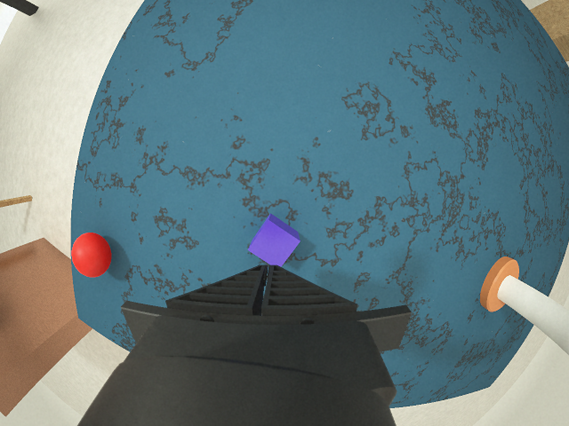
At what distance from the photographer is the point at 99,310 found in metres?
0.23

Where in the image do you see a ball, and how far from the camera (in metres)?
(92, 255), 0.171 metres

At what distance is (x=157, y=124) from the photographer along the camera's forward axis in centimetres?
19.0

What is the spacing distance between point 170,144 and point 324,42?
0.19 m

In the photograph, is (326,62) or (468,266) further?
(468,266)

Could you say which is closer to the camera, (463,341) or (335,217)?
(335,217)

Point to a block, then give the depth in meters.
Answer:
(274, 241), 0.179 meters

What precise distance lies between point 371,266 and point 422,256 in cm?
6.7

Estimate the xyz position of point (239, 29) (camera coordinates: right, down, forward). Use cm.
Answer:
(-4.7, -19.0, 17.3)

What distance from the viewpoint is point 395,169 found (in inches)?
7.89

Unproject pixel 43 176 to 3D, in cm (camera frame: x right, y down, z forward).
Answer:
(-155.0, -23.7, 81.2)

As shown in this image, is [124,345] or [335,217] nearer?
[335,217]

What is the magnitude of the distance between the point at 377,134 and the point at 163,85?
0.736ft

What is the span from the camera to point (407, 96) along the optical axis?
0.19m

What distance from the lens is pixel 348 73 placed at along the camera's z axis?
0.603ft

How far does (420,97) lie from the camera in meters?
0.19

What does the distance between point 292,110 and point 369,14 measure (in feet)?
0.52

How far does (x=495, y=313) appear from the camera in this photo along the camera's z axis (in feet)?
0.79

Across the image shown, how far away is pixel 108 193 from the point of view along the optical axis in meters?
0.20
